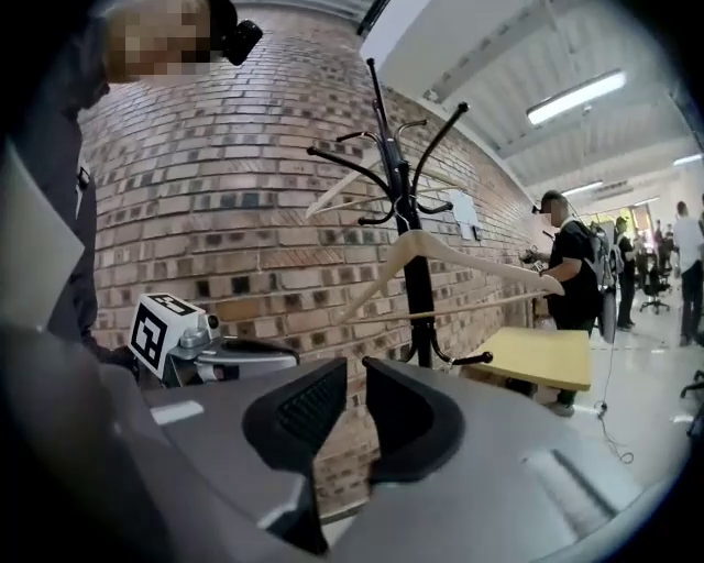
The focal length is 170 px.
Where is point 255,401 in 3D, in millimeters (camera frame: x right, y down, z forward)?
(-36, 44, 46)

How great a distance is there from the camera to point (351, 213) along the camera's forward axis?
1.753 feet

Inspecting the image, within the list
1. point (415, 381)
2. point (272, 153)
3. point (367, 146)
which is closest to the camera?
point (415, 381)

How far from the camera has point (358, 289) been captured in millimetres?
519

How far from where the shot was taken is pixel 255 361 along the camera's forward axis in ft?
0.452

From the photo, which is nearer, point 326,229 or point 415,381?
point 415,381

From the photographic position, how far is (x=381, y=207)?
0.588 m

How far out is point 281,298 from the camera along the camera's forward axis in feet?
1.389

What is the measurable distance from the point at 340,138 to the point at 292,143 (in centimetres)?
17.0

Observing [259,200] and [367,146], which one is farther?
[367,146]

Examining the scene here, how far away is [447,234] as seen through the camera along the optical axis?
2.460 ft

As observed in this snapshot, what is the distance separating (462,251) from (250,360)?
3.163 feet

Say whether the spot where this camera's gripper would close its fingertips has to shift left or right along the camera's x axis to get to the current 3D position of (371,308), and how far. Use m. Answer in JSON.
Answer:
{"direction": "right", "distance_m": 0.056}

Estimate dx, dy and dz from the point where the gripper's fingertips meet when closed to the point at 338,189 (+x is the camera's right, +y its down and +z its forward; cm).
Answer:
(-3.6, -26.3, 26.3)

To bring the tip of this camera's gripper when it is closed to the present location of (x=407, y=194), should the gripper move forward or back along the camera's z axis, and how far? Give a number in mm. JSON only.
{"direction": "forward", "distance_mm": 165}

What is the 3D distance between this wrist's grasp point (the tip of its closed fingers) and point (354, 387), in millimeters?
484

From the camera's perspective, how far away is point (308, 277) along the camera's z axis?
18.09 inches

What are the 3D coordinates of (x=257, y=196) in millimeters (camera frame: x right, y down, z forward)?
(-284, -235, 414)

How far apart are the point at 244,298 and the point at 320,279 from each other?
0.696ft

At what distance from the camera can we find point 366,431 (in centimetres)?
48.3

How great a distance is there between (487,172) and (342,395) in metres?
2.044

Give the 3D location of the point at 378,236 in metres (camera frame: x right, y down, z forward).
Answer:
(0.080, -0.143, 0.571)

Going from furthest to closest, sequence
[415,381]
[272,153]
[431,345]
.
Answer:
[272,153] > [431,345] > [415,381]

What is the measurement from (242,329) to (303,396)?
1.391ft

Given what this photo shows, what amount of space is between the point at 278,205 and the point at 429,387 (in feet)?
1.721

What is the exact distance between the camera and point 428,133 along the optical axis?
82.4 cm

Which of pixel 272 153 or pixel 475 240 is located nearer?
pixel 272 153
